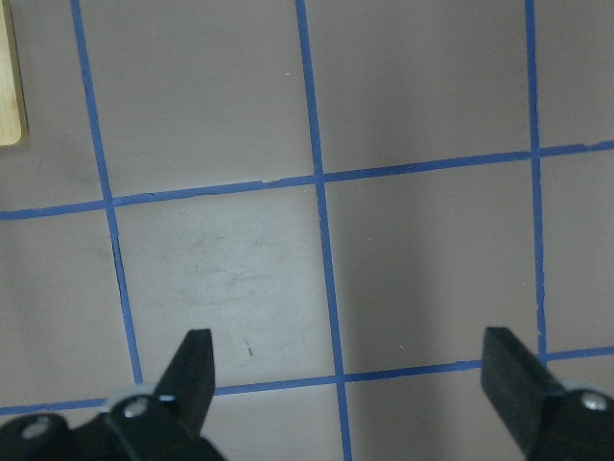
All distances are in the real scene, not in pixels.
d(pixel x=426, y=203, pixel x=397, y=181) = 4.0 cm
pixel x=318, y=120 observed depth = 49.3 cm
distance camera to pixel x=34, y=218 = 51.1 cm
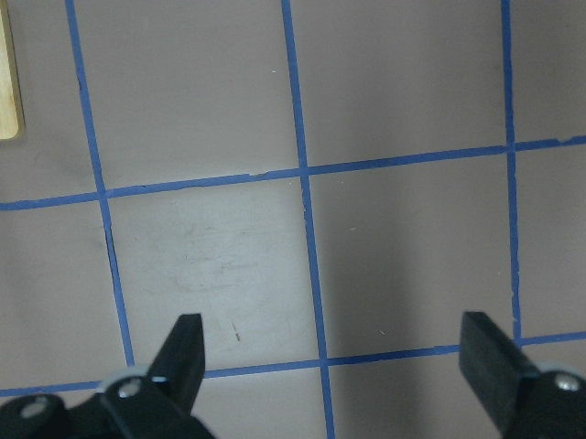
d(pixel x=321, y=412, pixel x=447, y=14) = 49.9 cm
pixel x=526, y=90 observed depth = 48.5 cm
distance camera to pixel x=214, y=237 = 51.3 cm
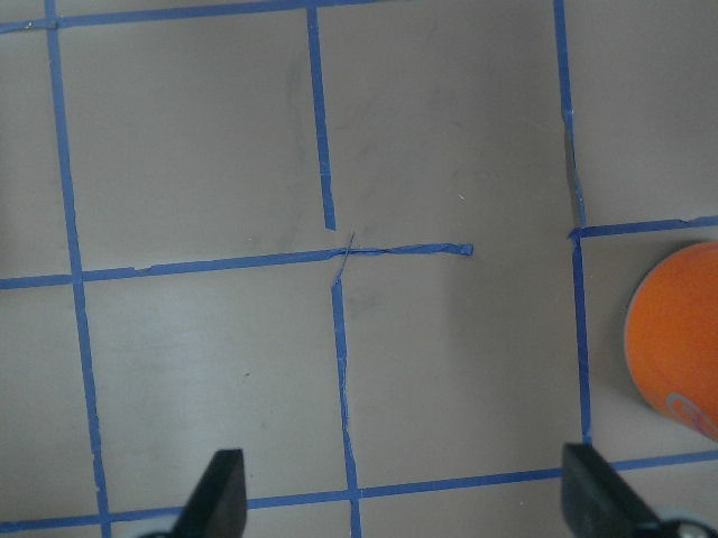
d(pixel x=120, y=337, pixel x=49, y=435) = 11.8 cm
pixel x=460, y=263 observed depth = 50.7 cm
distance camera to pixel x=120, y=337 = 49.9 cm
